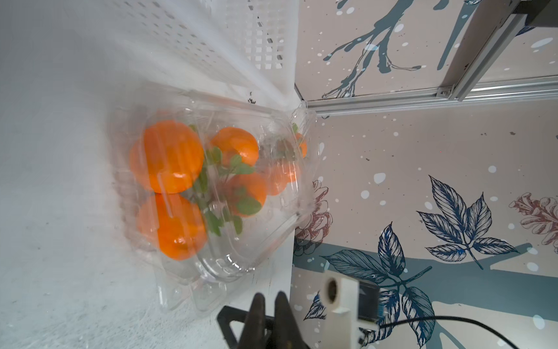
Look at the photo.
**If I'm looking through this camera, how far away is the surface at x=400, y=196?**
62.7cm from the camera.

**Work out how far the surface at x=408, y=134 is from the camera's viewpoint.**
Close to 65.7cm.

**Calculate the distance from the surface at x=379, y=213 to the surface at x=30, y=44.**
Estimated: 69.9cm.

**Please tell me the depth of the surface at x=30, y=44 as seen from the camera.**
13.1cm or so.

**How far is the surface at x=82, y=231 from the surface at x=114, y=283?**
Close to 5.4cm.

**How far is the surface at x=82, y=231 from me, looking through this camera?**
It's 15.9cm away.

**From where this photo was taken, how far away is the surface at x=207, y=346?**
30.1cm, roughly.

